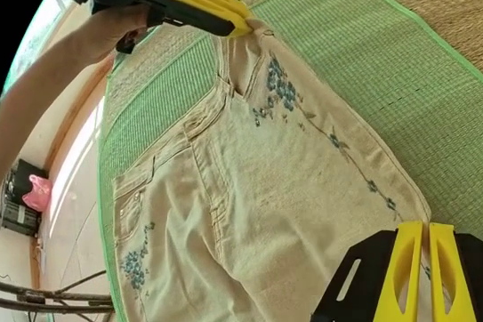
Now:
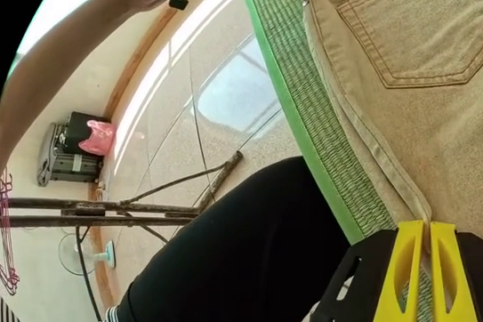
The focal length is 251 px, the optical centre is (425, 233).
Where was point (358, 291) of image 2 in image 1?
on the gripper
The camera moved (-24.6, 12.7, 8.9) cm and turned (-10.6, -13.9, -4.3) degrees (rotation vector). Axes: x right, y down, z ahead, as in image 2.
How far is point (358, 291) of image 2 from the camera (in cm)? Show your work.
In image 1: it moves with the camera, so can't triangulate
Depth ≈ 8.0 cm
